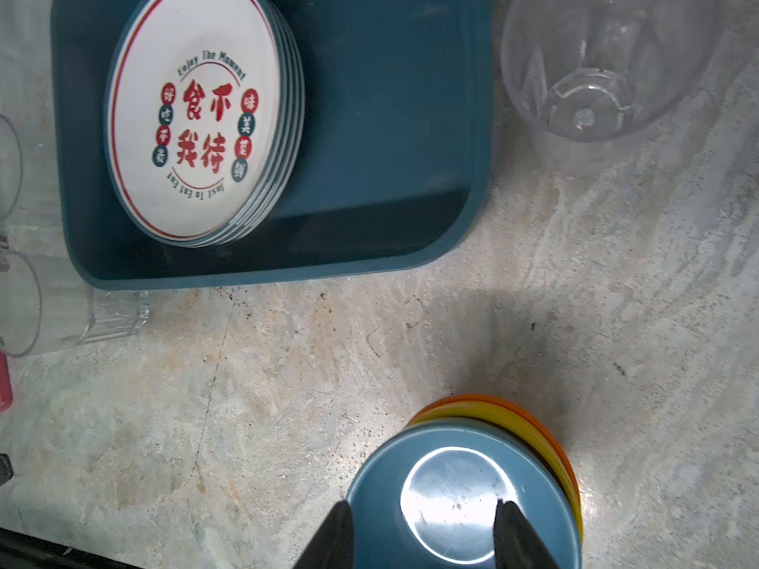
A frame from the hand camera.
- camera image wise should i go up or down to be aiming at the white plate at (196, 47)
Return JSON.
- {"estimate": "up"}
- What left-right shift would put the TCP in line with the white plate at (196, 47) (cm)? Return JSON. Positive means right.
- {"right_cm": -18.4}
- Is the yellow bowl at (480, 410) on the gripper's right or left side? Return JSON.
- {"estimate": "right"}
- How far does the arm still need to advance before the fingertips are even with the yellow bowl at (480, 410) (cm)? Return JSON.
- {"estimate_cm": 9.2}
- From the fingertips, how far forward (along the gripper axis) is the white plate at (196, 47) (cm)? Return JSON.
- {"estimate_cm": 29.9}
